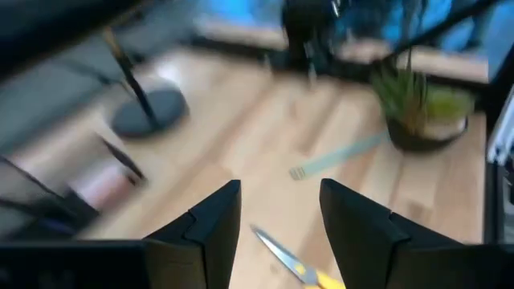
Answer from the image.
The yellow-handled scissors - up or down from the gripper axis in the wrist image? -> down
What lateral offset separates the yellow-handled scissors from the gripper's fingertips? Don't use digits. -> right six centimetres
Measured only along the gripper's pointing direction, how far away from the fingertips is the yellow-handled scissors? Don't use digits. -> thirteen centimetres
